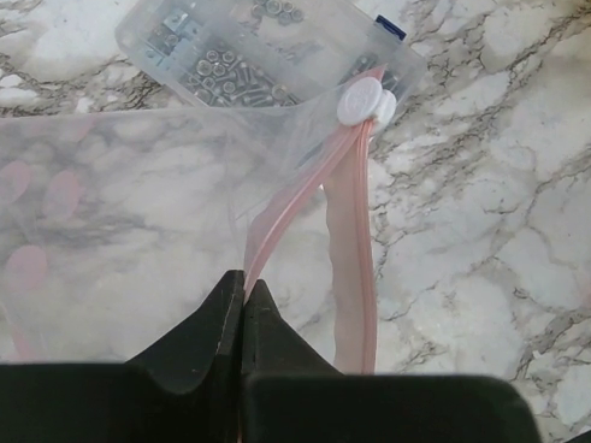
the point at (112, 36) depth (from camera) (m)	0.38
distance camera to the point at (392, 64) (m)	0.38
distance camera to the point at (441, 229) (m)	0.40
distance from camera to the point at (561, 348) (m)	0.40
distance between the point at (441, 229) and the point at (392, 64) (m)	0.14
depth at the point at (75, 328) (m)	0.35
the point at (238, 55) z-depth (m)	0.38
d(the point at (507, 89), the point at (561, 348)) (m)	0.22
